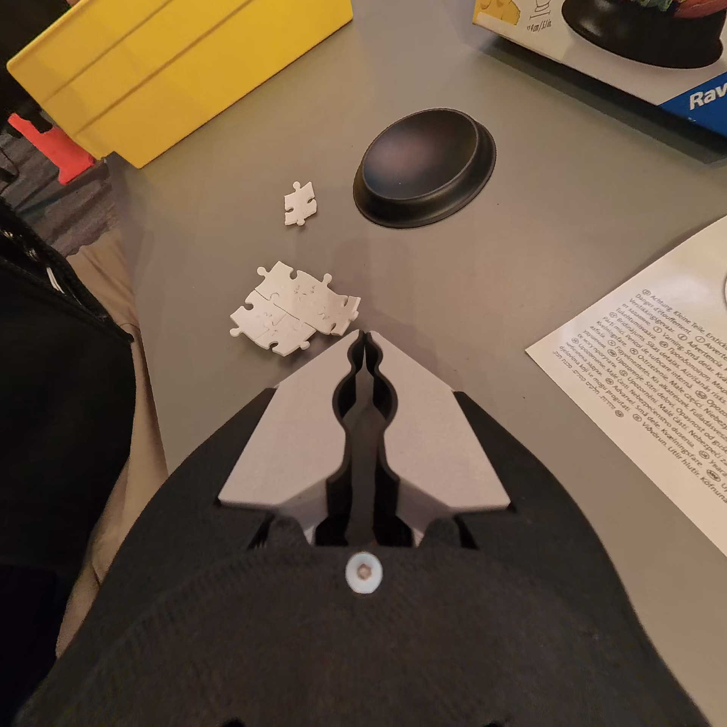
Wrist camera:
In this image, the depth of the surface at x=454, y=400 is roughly 0.092 meters.
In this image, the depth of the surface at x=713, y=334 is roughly 0.120 meters.
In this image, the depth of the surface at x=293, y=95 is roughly 0.279 meters.
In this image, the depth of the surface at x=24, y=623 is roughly 0.158 meters.
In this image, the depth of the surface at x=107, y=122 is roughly 0.280 meters.
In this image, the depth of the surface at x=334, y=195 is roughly 0.219 meters.
